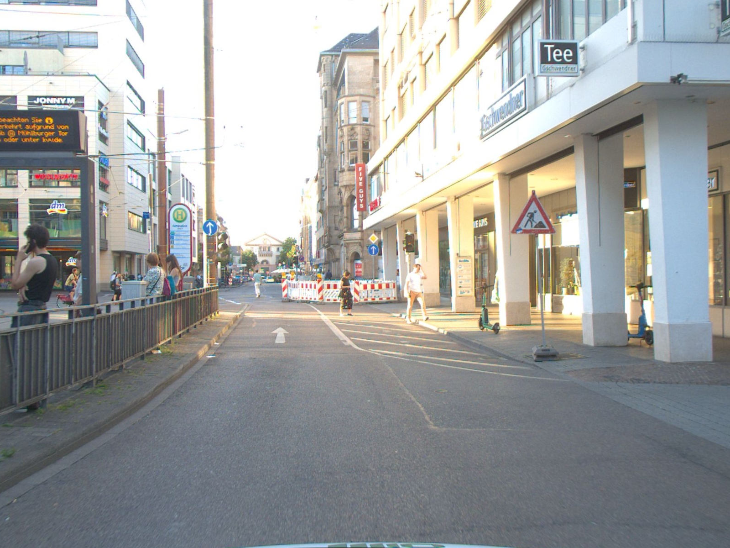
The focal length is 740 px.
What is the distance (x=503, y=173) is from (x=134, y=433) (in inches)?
625

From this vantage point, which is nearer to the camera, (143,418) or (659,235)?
(143,418)

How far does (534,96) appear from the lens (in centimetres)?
1622

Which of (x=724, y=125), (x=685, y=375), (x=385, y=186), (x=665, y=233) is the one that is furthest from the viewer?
(x=385, y=186)

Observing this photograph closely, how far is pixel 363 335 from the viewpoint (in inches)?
767

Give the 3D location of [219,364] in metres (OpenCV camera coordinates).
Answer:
(-2.55, 1.50, 12.81)

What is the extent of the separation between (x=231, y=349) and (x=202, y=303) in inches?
211

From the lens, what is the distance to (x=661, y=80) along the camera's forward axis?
1128cm

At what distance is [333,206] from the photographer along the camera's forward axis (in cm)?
7965

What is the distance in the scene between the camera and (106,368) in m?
9.43

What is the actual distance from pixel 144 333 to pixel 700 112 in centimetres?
982

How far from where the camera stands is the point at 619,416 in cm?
824

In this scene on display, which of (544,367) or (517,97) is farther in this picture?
(517,97)

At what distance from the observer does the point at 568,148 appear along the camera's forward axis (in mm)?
16886

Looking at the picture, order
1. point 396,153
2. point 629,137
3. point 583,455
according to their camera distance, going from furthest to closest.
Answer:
point 396,153 > point 629,137 > point 583,455

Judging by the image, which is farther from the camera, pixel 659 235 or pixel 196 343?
pixel 196 343

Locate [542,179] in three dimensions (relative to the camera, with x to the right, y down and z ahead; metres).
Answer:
(5.46, -2.78, 22.83)

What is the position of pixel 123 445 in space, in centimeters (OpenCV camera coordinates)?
(-220, 149, 669)

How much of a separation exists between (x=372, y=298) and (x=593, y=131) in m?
23.6

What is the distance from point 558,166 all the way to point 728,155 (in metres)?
4.57

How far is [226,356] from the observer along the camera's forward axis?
1390cm

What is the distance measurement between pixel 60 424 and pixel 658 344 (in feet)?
32.6

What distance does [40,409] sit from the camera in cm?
736
